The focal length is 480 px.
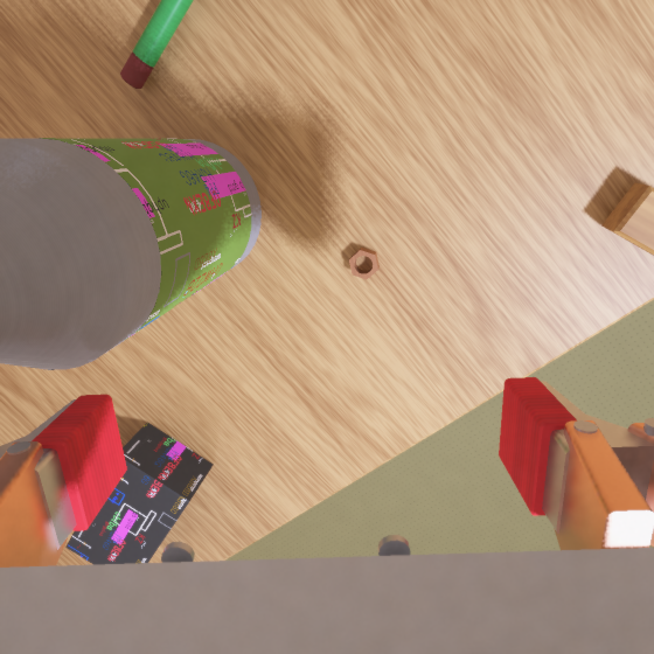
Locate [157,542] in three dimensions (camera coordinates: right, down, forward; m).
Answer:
(-0.100, 0.126, 0.284)

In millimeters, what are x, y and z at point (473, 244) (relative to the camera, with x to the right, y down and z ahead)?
(68, -38, 224)

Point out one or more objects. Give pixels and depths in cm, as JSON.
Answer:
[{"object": "bottle", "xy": [111, 238], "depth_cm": 12.7}, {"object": "nut", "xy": [360, 271], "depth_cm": 23.5}, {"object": "box", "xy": [143, 500], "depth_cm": 27.4}]

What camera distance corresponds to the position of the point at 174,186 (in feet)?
0.53

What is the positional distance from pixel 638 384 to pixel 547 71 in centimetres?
113.3

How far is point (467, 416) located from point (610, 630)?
48.02 inches

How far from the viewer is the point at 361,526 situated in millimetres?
1406

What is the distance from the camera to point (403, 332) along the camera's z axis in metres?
0.25

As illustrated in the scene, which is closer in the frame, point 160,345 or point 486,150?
point 486,150

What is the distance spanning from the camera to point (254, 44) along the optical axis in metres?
0.21

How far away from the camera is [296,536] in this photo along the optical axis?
1.47m

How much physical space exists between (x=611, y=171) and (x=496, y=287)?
0.07 meters

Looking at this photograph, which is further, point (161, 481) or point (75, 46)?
point (161, 481)

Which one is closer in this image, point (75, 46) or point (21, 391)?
point (75, 46)

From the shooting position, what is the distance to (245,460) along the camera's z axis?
29.4cm

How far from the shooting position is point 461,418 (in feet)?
4.01

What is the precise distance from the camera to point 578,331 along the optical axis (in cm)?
22.9

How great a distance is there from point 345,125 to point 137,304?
130 mm
